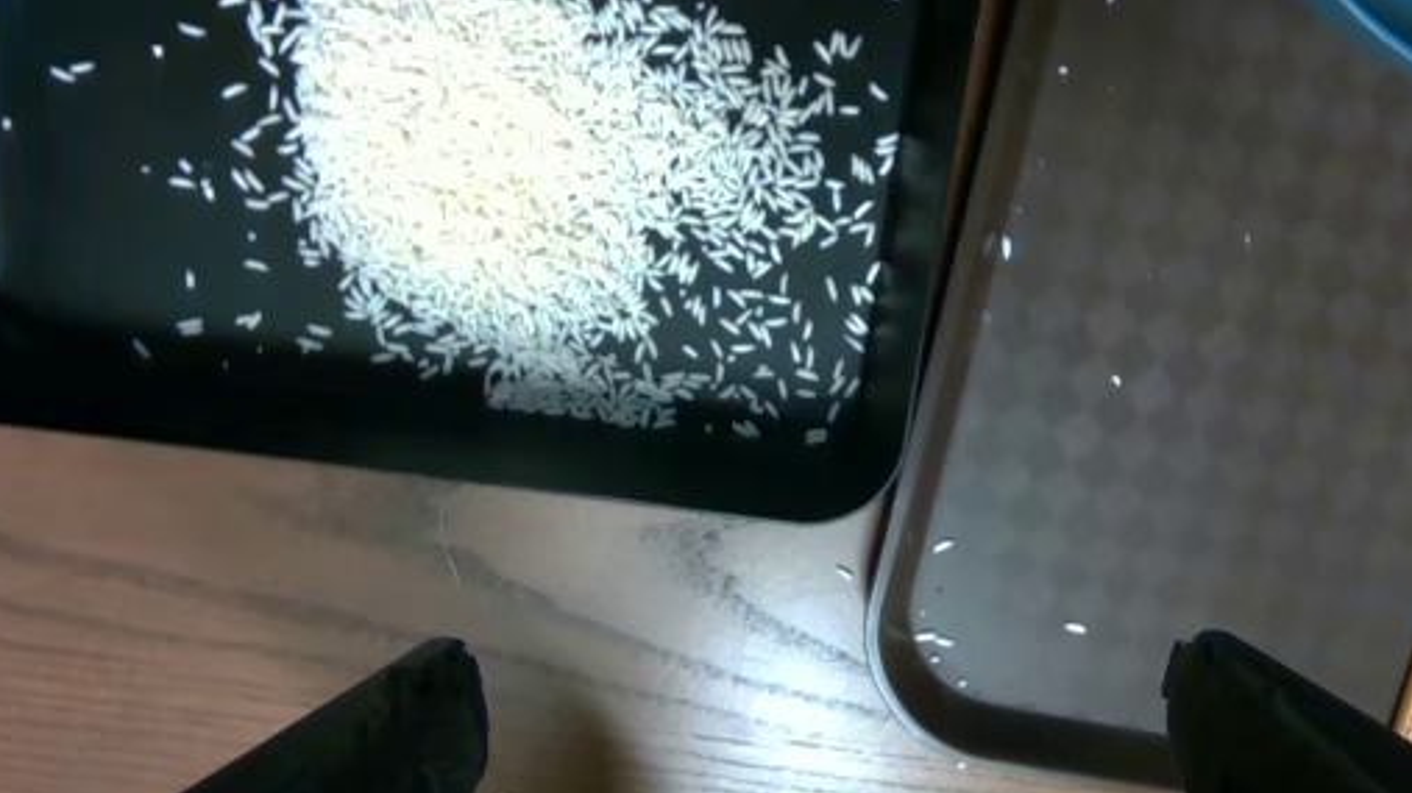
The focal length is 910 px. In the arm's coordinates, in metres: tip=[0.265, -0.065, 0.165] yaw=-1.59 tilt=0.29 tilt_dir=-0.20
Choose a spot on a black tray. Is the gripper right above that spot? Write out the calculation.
Black tray: pixel (62, 243)
Where the gripper would land: (783, 380)
Error right in the image ≈ -0.202 m
Error up in the image ≈ 0.037 m
Image right, in the arm's axes = (cos(yaw), sin(yaw)) = (cos(-1.59), sin(-1.59)) = (-0.019, -1.000)
Image up, in the arm's axes = (-sin(yaw), cos(yaw)) = (1.000, -0.019)
Move = error right × image right + error up × image up = -0.202 × (-0.019, -1.000) + 0.037 × (1.000, -0.019) = (0.041, 0.201) m
Target = tip + move = (0.265, -0.065) + (0.041, 0.201) = (0.306, 0.136) m
Distance to move = √(0.041² + 0.201²) = 0.205 m
Lined up (within 0.02 m)? 0.205 ≥ 0.02, so no
